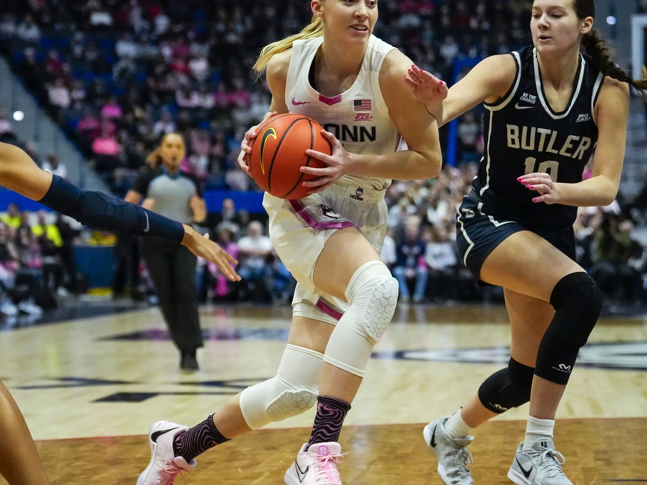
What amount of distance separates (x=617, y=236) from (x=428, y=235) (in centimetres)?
272

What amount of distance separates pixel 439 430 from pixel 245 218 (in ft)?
38.6

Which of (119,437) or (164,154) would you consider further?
(164,154)

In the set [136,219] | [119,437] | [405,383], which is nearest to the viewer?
[136,219]

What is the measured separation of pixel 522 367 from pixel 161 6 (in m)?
21.0

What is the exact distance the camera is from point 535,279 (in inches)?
146

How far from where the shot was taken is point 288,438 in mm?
5062

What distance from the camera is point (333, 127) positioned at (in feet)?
12.0

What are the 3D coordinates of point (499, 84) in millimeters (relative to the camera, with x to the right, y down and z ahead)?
(698, -628, 3897)

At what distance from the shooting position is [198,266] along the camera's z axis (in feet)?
48.7

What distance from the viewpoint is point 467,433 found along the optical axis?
13.5ft

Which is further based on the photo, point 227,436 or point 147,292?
point 147,292

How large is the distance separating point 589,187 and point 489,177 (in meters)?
0.53

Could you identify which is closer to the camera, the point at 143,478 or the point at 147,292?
the point at 143,478

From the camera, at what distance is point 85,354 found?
9006 millimetres

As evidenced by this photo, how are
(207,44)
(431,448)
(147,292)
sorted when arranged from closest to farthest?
1. (431,448)
2. (147,292)
3. (207,44)

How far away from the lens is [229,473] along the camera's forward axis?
170 inches

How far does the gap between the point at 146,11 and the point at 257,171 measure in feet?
67.7

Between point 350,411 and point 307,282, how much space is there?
8.06 ft

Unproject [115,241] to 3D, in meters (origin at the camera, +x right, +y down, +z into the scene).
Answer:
(-3.42, -0.01, 16.16)

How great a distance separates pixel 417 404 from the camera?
6.05 meters

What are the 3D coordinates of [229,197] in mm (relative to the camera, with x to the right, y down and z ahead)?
(-1573, -747, 16313)

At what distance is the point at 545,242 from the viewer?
12.5 ft
